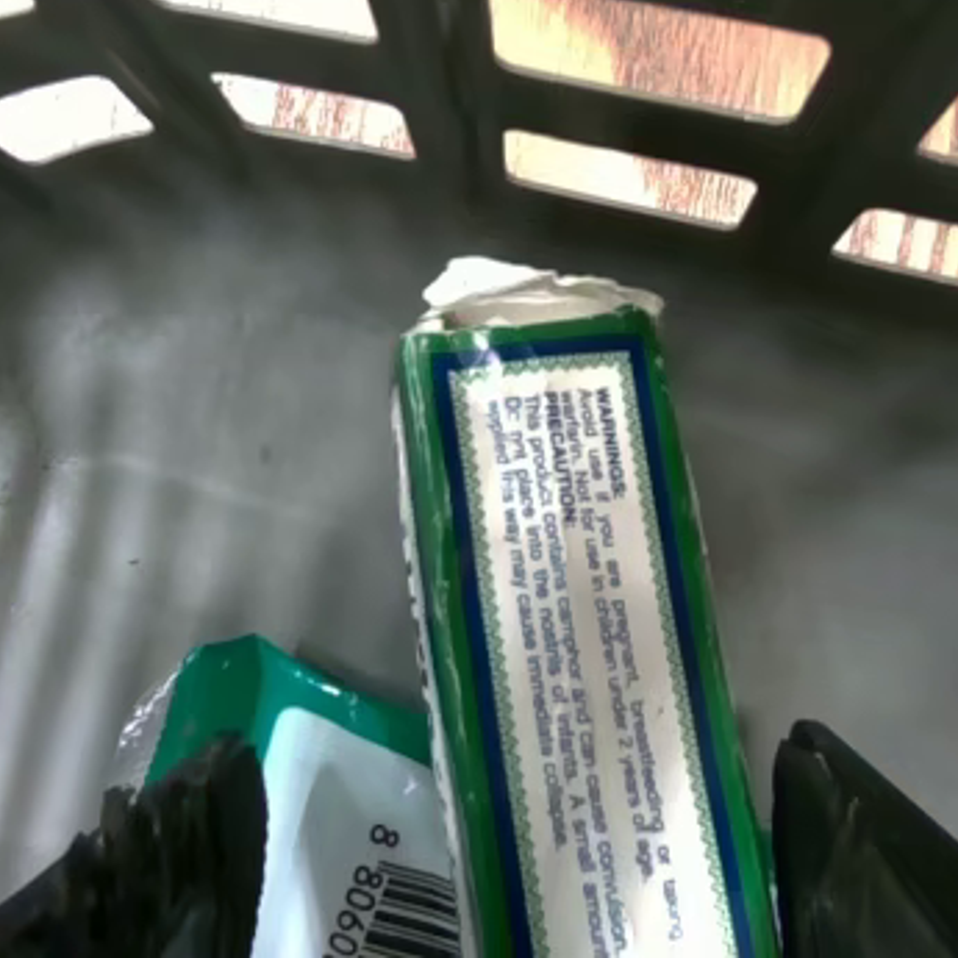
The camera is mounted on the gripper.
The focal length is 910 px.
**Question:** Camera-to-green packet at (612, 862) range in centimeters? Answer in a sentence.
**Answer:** The depth is 7.7 centimeters.

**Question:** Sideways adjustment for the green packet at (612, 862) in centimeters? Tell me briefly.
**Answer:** For the green packet at (612, 862): 0.8 centimeters to the right.

